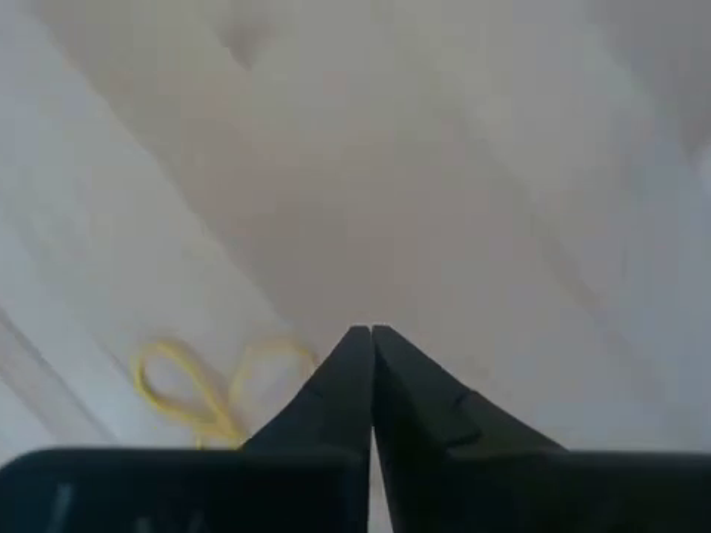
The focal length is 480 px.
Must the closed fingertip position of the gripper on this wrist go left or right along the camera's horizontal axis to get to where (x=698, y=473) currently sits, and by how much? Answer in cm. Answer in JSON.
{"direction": "right", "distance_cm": 2.2}

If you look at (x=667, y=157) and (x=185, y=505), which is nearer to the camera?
(x=185, y=505)

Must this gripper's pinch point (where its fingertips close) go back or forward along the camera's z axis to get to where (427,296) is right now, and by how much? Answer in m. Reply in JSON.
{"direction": "forward", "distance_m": 0.062}

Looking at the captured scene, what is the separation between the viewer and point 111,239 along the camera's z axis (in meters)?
0.174

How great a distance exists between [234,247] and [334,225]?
37 millimetres

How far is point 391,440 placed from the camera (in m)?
0.084

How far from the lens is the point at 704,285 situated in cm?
16.5

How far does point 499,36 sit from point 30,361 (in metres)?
0.215

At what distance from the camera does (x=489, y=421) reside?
2.56 inches

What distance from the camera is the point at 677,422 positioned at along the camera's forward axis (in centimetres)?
17.6

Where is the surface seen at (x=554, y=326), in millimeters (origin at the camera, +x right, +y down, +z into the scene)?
(68, 21, 171)

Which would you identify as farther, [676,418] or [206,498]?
[676,418]

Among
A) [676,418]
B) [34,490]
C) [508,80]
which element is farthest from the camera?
[676,418]

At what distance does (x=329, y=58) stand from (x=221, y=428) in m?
0.144

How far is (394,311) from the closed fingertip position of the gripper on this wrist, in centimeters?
6.5

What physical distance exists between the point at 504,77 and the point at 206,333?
137 millimetres

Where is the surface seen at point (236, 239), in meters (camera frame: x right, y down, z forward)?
(-0.043, -0.010, 0.172)

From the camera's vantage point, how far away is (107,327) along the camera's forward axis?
183 mm

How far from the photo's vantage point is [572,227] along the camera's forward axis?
164mm

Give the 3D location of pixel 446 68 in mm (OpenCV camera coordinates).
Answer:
(29, -63, 155)

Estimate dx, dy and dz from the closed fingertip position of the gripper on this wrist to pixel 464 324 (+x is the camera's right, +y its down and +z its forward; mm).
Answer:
(36, 3, 63)

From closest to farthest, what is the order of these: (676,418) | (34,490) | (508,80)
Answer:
(34,490) < (508,80) < (676,418)

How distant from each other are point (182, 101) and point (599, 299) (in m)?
0.158

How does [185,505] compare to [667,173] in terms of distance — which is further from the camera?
[667,173]

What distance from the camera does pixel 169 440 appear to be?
0.630 ft

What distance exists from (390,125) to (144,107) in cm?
8.6

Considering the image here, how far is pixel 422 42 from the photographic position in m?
0.154
